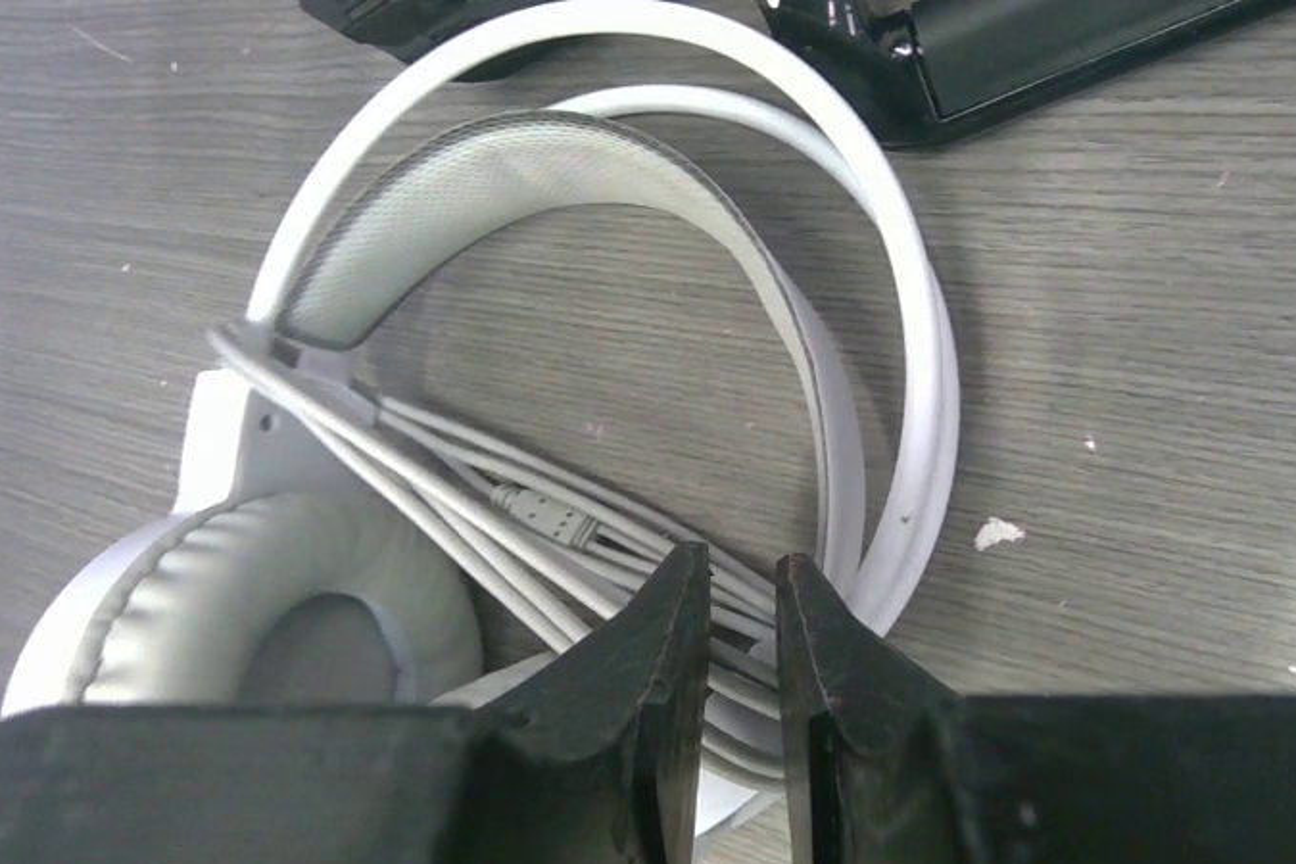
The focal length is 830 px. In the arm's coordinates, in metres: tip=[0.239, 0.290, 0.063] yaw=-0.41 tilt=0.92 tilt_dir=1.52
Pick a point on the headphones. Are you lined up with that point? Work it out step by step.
Headphones: pixel (283, 596)
Spot straight below the gripper: (834, 541)
Error right in the picture: about -0.104 m
Error up in the picture: about -0.011 m
Picture right, in the arm's axes = (cos(yaw), sin(yaw)) = (cos(-0.41), sin(-0.41)) = (0.917, -0.399)
Picture up, in the arm's axes = (-sin(yaw), cos(yaw)) = (0.399, 0.917)
Move = error right * picture right + error up * picture up = -0.104 * (0.917, -0.399) + (-0.011) * (0.399, 0.917) = (-0.100, 0.031) m
New position = tip + move = (0.239, 0.290) + (-0.100, 0.031) = (0.139, 0.321) m
Distance to move = sqrt((-0.100)^2 + 0.031^2) = 0.105 m
Lined up (within 0.02 m)? 0.105 >= 0.02, so no
